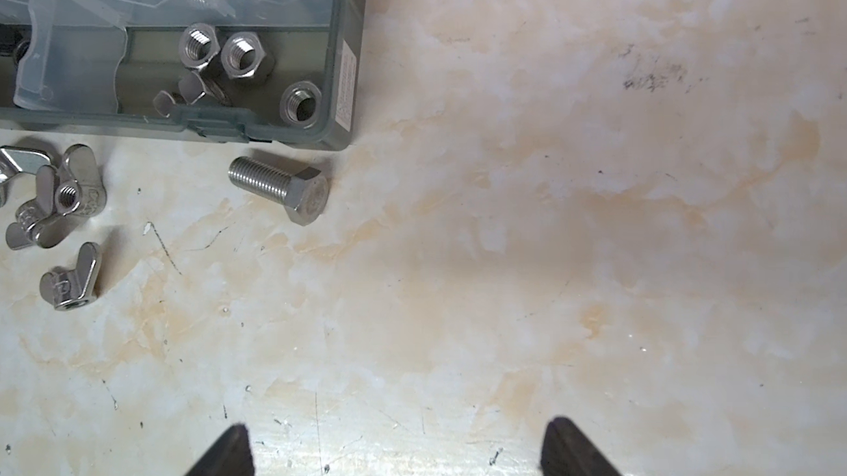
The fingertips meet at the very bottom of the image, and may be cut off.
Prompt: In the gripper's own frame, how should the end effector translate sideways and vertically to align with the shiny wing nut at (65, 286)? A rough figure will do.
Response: Shift 18 centimeters to the left and 5 centimeters down.

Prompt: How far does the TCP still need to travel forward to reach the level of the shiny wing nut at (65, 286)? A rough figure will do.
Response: 13 centimeters ahead.

